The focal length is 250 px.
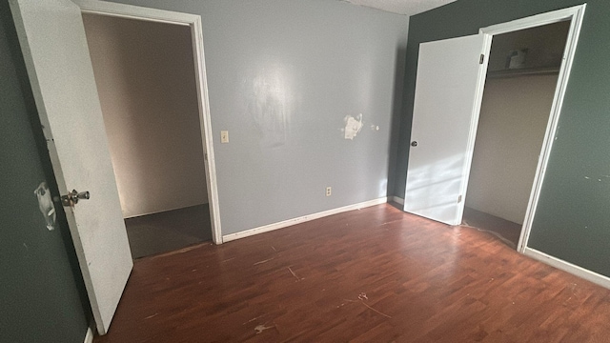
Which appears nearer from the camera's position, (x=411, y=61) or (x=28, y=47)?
(x=28, y=47)

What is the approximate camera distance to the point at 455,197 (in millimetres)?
2797

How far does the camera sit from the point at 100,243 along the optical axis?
1.53 meters

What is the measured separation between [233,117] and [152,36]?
1.63m

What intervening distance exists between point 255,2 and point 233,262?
7.48 feet

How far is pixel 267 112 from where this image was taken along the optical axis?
8.06 ft

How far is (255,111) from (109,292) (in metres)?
1.74

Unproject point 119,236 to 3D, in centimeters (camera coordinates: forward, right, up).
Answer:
(185, -137, -48)

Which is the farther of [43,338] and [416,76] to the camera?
[416,76]

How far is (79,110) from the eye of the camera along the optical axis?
4.72 ft

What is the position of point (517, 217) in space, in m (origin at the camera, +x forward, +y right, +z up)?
(2.97, 2.51, -0.55)

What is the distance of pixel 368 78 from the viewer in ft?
9.78

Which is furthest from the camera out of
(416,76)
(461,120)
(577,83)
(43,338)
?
(416,76)

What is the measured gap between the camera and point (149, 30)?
285 centimetres

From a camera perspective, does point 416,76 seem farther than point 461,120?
Yes

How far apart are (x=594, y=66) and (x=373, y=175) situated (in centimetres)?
212

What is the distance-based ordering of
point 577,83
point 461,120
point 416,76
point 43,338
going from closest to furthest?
point 43,338 < point 577,83 < point 461,120 < point 416,76

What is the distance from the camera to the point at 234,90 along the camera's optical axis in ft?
7.39

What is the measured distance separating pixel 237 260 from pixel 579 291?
2.68m

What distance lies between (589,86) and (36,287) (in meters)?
3.55

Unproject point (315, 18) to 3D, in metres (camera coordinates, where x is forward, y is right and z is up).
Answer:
(2.49, 0.10, 1.52)

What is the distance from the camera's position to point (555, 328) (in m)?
1.56

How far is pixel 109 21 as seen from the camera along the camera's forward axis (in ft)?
8.70
